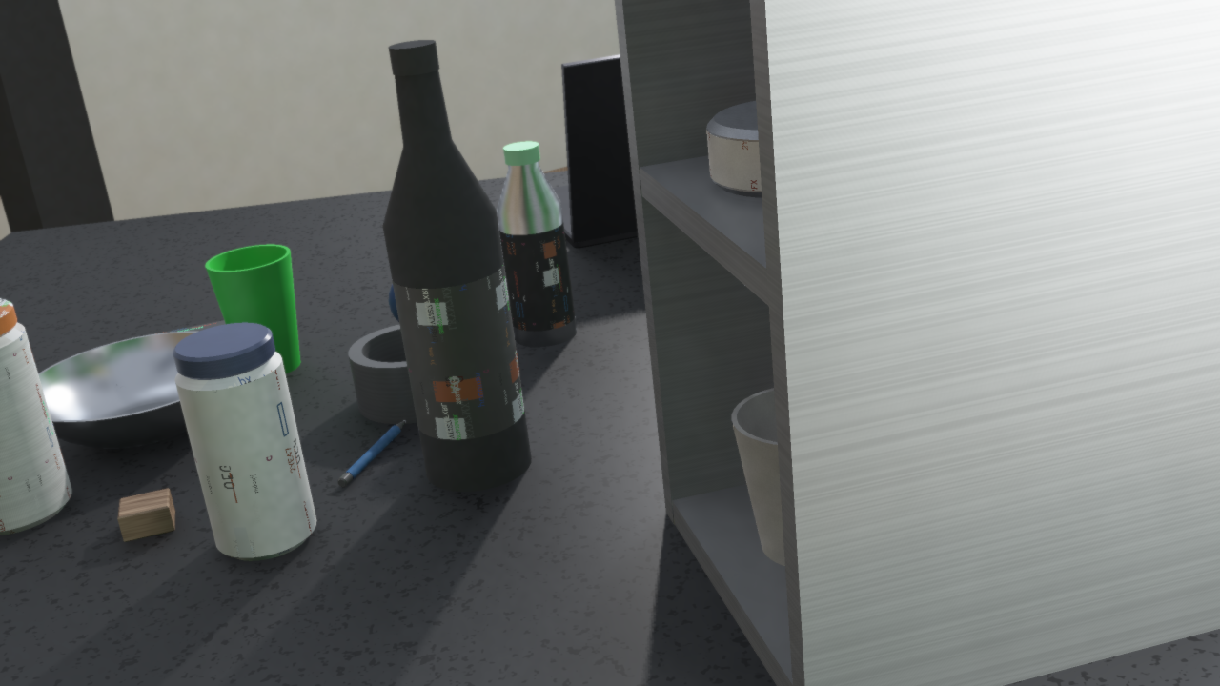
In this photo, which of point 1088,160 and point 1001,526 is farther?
point 1001,526

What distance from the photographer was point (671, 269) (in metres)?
0.770

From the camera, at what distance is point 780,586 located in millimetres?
722

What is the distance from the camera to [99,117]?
351.8cm

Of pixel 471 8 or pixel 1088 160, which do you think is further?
pixel 471 8

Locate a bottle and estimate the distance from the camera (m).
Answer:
(451,293), 0.847 m

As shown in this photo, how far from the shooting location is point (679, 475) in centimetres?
82.0

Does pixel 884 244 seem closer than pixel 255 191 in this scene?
Yes

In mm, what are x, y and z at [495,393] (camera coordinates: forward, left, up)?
(882, 78, -34)

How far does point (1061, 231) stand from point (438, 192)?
408 mm

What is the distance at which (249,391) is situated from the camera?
31.43 inches

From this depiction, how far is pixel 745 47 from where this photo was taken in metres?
0.735

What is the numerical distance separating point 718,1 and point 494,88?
343.6cm

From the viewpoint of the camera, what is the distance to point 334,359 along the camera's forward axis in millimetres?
1161

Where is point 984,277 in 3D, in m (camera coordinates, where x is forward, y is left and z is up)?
(0.567, -0.163, 0.028)

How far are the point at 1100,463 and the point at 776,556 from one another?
0.196 meters

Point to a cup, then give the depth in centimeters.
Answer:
[259,293], 110.0 centimeters

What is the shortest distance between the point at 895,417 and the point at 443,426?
0.390 metres

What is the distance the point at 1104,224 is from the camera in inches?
22.55
